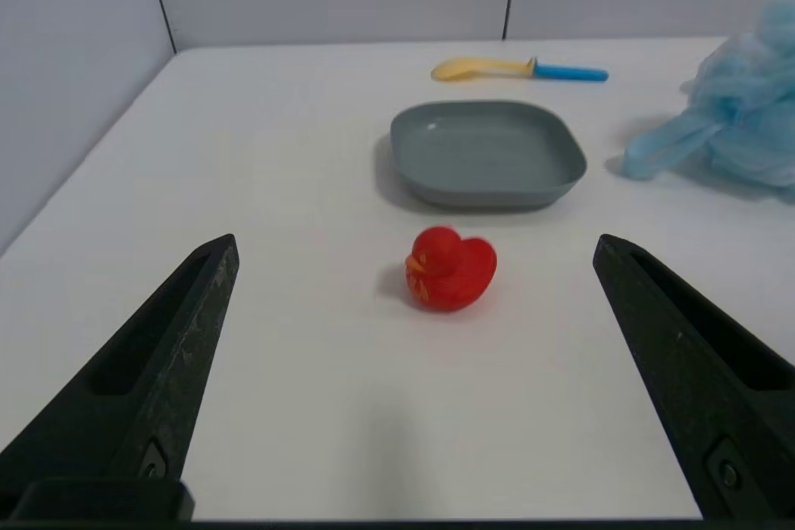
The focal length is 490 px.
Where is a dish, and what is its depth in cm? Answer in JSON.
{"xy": [486, 152], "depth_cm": 38.0}
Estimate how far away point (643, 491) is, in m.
0.190
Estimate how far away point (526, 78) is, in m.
0.500
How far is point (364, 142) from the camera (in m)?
0.405
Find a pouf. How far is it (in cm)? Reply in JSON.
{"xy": [771, 121], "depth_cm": 30.5}
